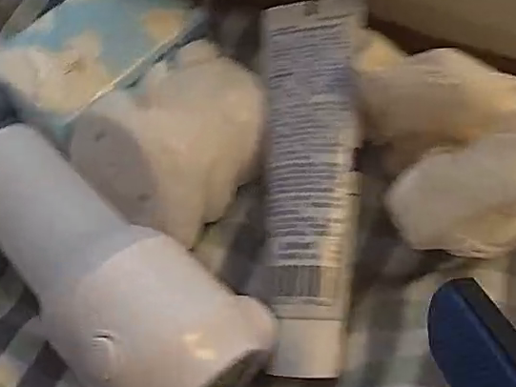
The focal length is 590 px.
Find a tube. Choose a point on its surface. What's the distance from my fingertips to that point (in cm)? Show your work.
Where the fingertips would meet: pixel (196, 272), depth ~ 12.9 cm
Tube: pixel (307, 175), depth ~ 16.3 cm
Ahead = object depth - fingertip depth = 16.3 - 12.9 = 3.4 cm
Right of the fingertips ~ 3.2 cm
Down from the fingertips ~ -1.8 cm
Total distance = sqrt(ahead**2 + right**2 + down**2) = sqrt(3.4**2 + 3.2**2 + (-1.8)**2) = 5.0 cm
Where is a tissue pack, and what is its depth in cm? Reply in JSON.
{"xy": [97, 51], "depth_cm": 20.0}
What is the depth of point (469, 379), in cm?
8.4
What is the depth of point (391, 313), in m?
0.15
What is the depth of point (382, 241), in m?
0.17
